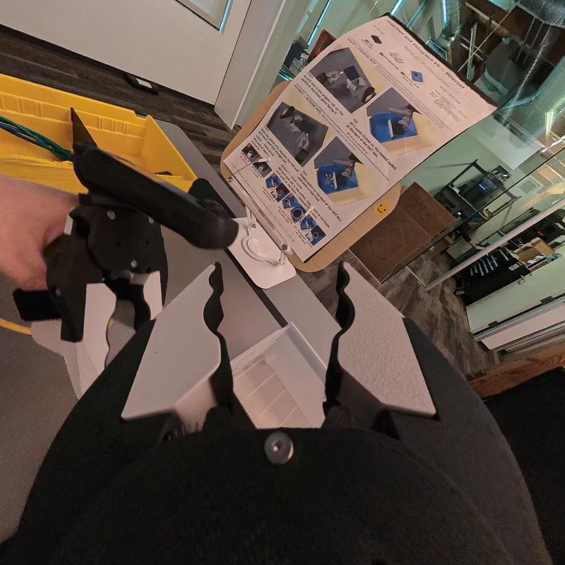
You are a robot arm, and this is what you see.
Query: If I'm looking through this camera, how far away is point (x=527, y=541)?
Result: Approx. 4.2 centimeters
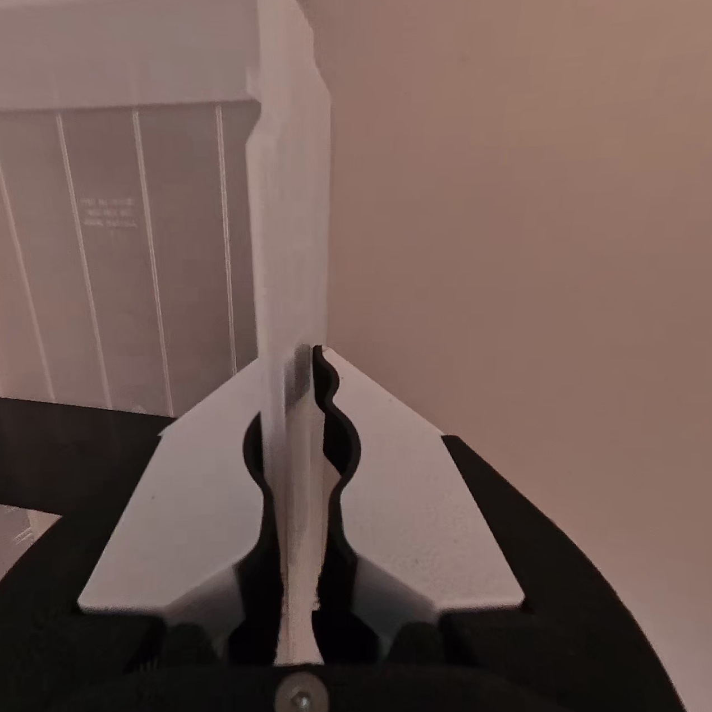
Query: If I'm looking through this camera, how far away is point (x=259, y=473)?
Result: Approx. 10.1 centimeters
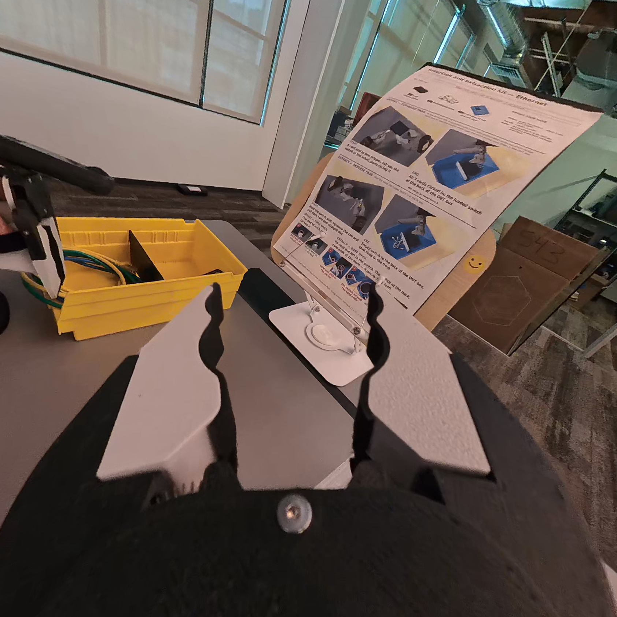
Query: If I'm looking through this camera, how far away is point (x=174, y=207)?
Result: Approx. 260.6 centimeters
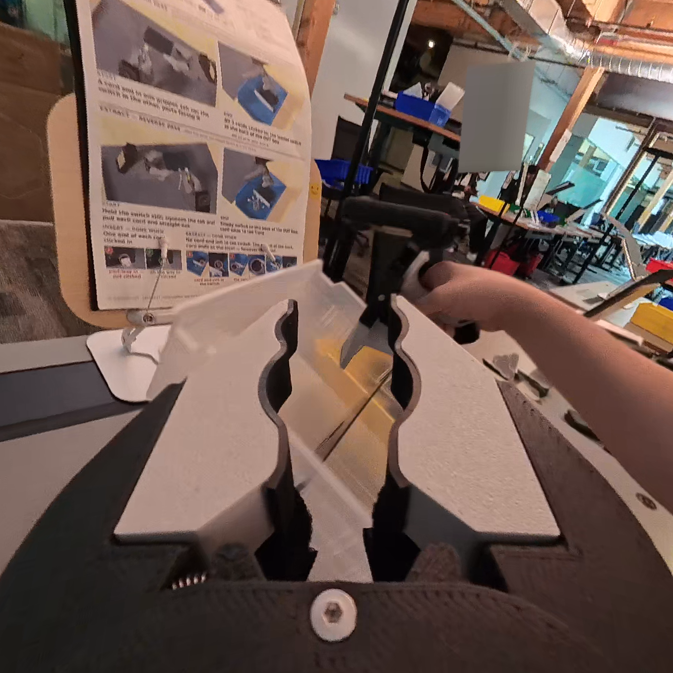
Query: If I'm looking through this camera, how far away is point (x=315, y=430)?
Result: Approx. 41.3 centimeters
